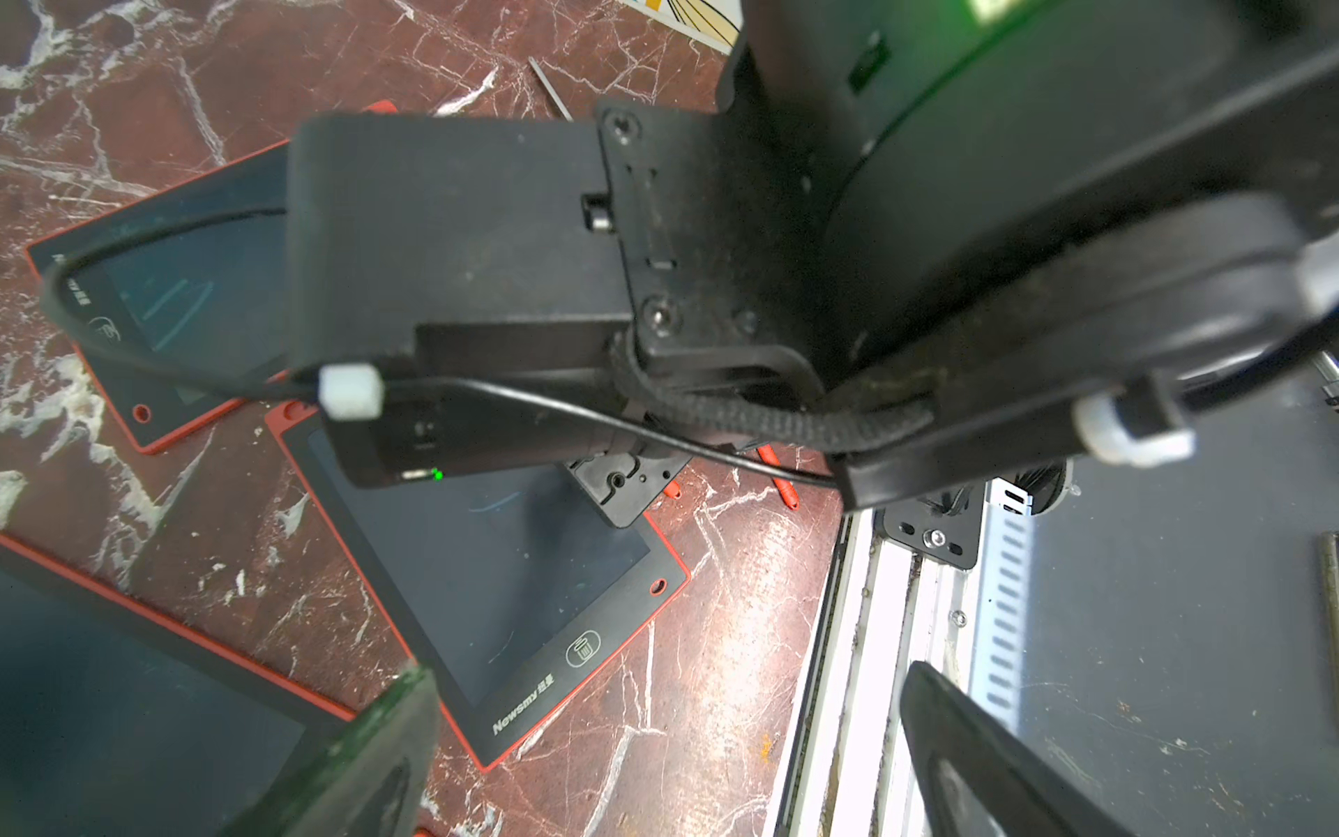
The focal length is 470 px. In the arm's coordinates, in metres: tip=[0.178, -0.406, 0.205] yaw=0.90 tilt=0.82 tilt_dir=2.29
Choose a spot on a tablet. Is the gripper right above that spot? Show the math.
Tablet: pixel (513, 588)
Spot straight below the gripper: (607, 622)
Offset right in the image ≈ -0.054 m
Offset up in the image ≈ 0.018 m
Image right, in the arm's axes = (cos(yaw), sin(yaw)) = (cos(0.90), sin(0.90)) = (0.622, 0.783)
Image up, in the arm's axes = (-sin(yaw), cos(yaw)) = (-0.783, 0.622)
Move = offset right × image right + offset up × image up = -0.054 × (0.622, 0.783) + 0.018 × (-0.783, 0.622) = (-0.048, -0.031) m
Target = tip + move = (0.178, -0.406) + (-0.048, -0.031) = (0.130, -0.437) m
Length of the move = √((-0.048)² + (-0.031)²) = 0.057 m
Lined up (within 0.02 m)? 0.057 ≥ 0.02, so no
